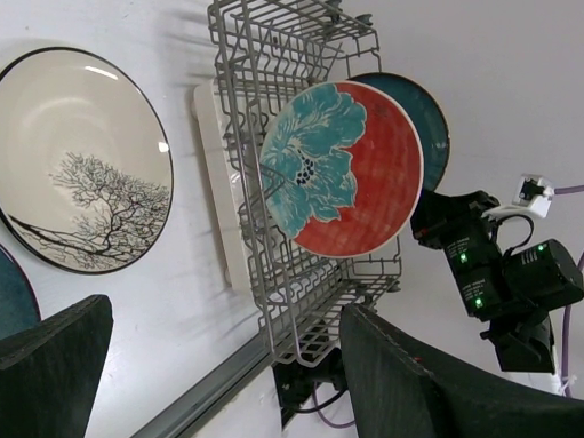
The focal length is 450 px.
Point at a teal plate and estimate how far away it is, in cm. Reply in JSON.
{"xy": [417, 102], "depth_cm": 59.4}
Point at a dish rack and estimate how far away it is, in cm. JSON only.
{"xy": [316, 36], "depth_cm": 74.9}
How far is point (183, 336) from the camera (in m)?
0.561
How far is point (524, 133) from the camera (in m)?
0.769
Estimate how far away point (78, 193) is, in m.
0.439
